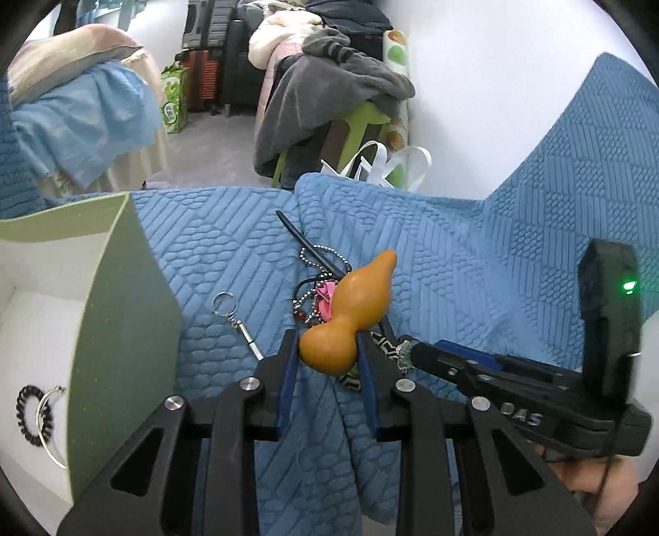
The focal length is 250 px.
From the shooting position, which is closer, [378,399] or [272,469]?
[378,399]

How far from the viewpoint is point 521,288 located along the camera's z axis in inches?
12.13

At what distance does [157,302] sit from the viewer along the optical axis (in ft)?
0.36

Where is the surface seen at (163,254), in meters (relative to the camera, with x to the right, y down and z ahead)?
(-0.140, -0.016, 0.185)

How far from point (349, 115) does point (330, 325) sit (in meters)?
0.60

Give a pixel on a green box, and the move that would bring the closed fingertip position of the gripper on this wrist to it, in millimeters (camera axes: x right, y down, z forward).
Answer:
(124,322), offset (-76, -16, -58)

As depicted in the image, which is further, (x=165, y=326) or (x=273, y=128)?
(x=273, y=128)

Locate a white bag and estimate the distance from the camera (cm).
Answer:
(383, 165), 42.8 cm

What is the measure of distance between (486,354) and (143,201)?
34.8cm

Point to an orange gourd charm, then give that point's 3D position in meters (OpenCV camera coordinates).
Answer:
(351, 309), at (0.012, 0.018, 0.119)

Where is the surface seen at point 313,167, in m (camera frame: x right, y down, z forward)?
(-0.045, -0.368, 0.838)

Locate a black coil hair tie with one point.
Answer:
(30, 414)

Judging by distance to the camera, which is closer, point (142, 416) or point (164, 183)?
point (142, 416)

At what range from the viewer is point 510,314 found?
10.63 inches

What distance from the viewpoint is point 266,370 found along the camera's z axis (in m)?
0.09

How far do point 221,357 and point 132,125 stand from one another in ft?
1.77

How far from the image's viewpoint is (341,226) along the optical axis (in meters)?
0.26

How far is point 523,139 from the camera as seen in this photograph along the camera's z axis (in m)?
0.37

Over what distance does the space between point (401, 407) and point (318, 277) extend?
5.16 inches

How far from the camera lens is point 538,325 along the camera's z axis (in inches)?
10.84

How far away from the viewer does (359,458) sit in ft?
0.44
